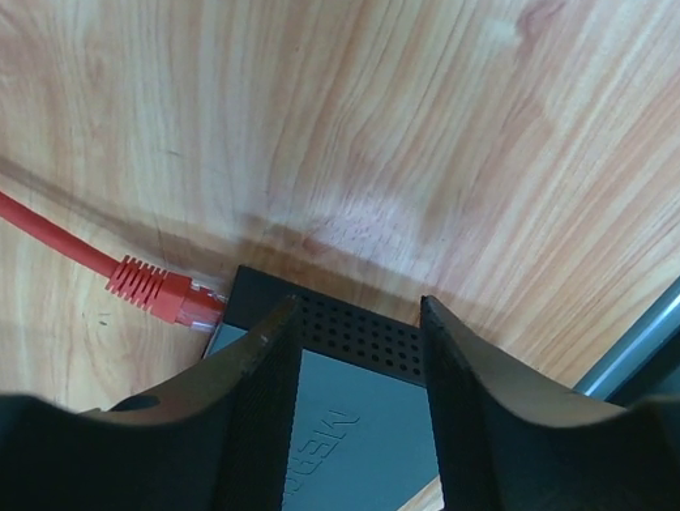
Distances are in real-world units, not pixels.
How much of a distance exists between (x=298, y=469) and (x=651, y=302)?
5.58 inches

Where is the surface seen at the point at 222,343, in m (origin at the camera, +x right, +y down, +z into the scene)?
(-0.034, 0.026, 0.150)

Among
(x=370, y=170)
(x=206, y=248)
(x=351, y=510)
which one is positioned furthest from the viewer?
(x=351, y=510)

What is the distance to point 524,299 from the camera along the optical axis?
16.8cm

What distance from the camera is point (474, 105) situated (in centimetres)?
12.6

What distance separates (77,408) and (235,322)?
0.389ft

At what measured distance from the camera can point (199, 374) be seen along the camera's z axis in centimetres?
9.1

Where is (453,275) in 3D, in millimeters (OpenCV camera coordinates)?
(37, 6, 163)

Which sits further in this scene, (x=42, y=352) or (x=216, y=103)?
(x=42, y=352)

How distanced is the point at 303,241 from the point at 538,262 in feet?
0.244

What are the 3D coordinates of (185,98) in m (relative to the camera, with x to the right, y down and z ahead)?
(-0.039, -0.040, 0.129)

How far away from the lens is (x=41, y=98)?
0.132 m

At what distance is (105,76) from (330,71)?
0.185ft

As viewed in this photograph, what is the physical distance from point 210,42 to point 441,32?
55mm

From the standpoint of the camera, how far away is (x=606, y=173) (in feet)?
0.446

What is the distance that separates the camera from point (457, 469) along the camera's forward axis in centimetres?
9.1

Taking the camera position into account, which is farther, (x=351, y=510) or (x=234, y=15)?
(x=351, y=510)

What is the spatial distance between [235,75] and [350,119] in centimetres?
3.1

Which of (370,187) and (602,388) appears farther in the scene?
(602,388)

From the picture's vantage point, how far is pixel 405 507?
0.867 feet

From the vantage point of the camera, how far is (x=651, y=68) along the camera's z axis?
117mm

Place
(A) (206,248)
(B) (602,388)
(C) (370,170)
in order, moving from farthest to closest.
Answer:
1. (B) (602,388)
2. (A) (206,248)
3. (C) (370,170)

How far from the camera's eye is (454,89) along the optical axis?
0.124 metres
